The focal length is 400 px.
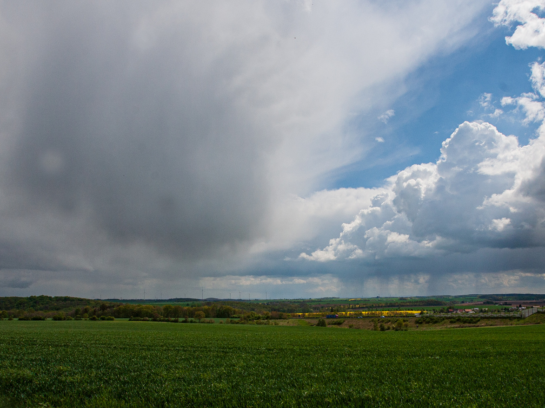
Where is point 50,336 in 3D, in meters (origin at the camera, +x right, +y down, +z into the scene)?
(-25.18, 15.39, 51.25)

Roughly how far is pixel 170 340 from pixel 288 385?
31729 millimetres

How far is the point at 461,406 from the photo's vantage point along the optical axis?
13.1m

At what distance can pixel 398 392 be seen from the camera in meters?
15.2

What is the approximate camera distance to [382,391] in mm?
15691

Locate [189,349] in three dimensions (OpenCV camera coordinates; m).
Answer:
(-6.54, 12.30, 35.52)

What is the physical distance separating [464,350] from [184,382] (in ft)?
75.2

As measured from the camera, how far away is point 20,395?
17.9 m

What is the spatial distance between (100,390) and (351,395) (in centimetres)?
1034

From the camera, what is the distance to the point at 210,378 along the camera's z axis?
65.6 ft

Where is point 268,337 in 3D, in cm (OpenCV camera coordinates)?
(18, 1697, 5188)

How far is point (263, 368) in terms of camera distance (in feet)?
77.0

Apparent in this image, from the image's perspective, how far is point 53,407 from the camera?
16.1 m

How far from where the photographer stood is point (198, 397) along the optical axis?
15.8 meters

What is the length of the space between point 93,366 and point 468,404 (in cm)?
2051

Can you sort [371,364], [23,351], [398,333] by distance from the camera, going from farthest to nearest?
[398,333] > [23,351] > [371,364]

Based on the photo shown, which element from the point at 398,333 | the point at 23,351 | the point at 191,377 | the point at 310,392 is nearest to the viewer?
the point at 310,392

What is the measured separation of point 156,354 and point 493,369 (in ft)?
74.9

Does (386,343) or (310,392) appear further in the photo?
(386,343)

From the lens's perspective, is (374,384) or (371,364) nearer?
(374,384)

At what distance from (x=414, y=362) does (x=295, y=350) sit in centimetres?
1204

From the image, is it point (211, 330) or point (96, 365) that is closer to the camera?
point (96, 365)

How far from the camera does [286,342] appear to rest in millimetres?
42723
